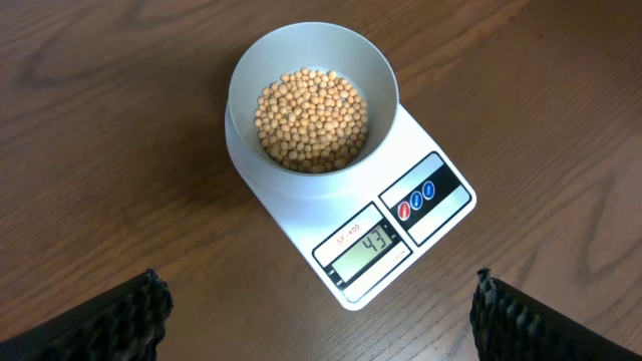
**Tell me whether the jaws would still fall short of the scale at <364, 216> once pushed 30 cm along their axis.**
no

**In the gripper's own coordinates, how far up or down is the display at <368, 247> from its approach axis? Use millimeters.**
96 mm down

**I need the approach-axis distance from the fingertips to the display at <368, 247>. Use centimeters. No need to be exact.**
15 cm

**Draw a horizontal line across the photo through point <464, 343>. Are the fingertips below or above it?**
above

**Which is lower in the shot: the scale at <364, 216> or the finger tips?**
the finger tips

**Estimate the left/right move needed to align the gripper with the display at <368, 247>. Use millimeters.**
38 mm to the right

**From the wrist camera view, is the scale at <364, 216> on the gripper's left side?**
no

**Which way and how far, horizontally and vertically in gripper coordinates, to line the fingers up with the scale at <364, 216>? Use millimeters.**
35 mm to the right, 74 mm down

